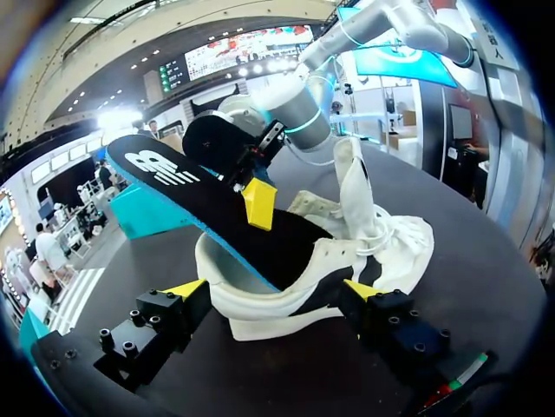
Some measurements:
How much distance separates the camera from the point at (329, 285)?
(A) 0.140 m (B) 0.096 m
(A)
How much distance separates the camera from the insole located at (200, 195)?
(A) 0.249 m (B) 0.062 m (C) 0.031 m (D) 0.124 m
(D)
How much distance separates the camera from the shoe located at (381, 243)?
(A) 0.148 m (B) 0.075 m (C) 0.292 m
(A)
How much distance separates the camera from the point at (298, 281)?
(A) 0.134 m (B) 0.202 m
(A)
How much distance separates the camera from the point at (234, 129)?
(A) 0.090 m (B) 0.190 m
(B)
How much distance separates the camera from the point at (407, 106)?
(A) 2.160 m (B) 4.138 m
(A)
